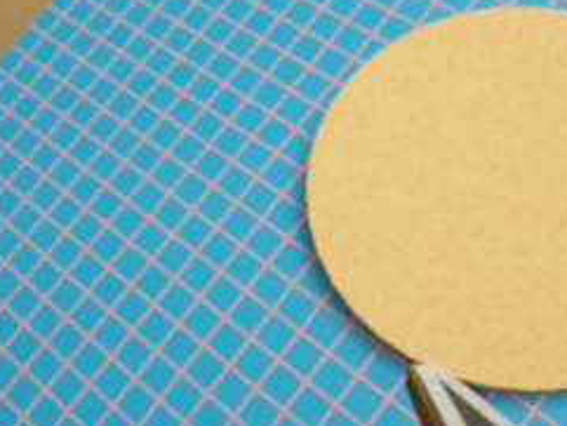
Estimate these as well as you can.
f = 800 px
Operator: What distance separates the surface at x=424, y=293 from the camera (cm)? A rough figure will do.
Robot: around 19 centimeters
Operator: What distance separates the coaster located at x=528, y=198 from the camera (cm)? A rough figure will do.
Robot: around 20 centimeters
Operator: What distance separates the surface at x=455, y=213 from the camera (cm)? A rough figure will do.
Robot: around 20 centimeters
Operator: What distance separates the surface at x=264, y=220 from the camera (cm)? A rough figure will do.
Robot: around 21 centimeters
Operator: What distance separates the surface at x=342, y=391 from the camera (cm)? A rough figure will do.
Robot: around 19 centimeters
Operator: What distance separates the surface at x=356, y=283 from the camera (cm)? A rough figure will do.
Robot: around 20 centimeters
